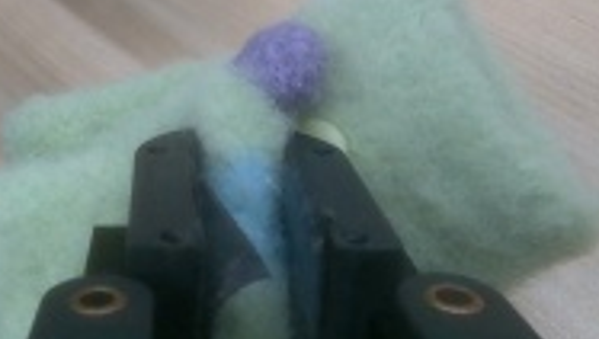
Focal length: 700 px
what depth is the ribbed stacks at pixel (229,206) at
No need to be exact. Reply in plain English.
I'd need a view that shows the ribbed stacks, and this one doesn't.
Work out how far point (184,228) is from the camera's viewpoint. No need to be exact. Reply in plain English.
I'd estimate 7 cm.
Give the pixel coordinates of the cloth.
(434,97)
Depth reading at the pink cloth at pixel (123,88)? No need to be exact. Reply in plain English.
This image doesn't seem to have a pink cloth in it.
